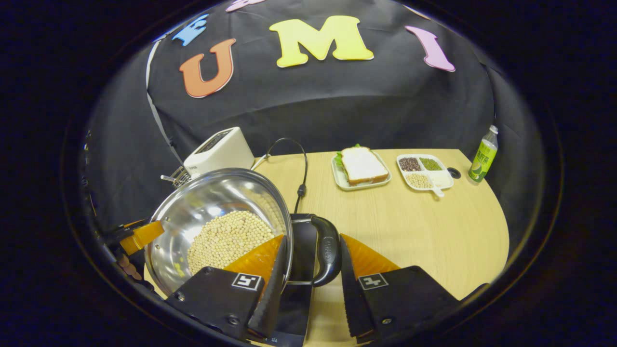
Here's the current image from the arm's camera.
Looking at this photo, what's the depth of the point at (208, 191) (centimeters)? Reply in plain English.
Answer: The point at (208, 191) is at a depth of 23.2 centimeters.
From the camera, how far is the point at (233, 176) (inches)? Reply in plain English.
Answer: Relative to the camera, the point at (233, 176) sits at a depth of 8.9 inches.
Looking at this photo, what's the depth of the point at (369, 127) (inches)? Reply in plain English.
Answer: The point at (369, 127) has a depth from the camera of 22.1 inches.
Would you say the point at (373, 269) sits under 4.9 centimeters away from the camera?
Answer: No
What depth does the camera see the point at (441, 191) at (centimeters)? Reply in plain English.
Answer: The depth of the point at (441, 191) is 27.8 centimeters.
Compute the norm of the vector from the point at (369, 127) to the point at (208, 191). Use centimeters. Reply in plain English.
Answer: Going straight from the point at (369, 127) to the point at (208, 191) covers 59.0 centimeters.
